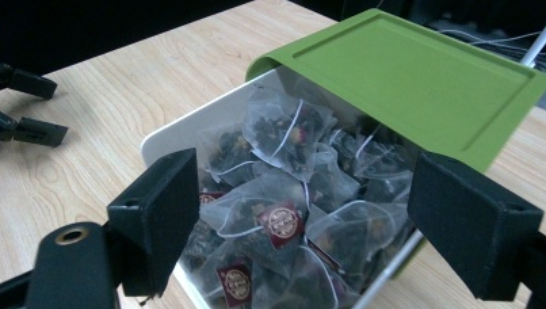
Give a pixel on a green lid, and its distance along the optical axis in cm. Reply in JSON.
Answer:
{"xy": [422, 73], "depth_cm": 19.0}

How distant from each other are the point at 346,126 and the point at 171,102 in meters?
0.248

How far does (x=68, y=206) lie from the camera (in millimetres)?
261

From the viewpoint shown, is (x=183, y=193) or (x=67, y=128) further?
(x=67, y=128)

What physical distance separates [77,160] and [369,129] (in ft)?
0.929

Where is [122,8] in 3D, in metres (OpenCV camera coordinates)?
(-0.359, -0.347, 0.698)

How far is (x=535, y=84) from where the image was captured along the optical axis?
17.7 centimetres

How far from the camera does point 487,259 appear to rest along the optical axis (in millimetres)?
67

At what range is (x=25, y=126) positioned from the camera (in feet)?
0.902

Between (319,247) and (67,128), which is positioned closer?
(319,247)

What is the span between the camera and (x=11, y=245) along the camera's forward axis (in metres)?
0.236

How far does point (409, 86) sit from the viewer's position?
0.590 feet

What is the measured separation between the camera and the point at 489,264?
66mm

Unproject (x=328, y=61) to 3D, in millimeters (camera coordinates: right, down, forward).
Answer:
(37, -62, 195)

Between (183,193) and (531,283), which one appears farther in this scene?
(183,193)

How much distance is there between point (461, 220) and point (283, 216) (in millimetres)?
88

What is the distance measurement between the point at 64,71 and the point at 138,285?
0.449 metres

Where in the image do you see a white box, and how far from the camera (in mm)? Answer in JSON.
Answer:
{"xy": [171, 130], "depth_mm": 171}

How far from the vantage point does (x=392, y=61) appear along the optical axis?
19.8 cm
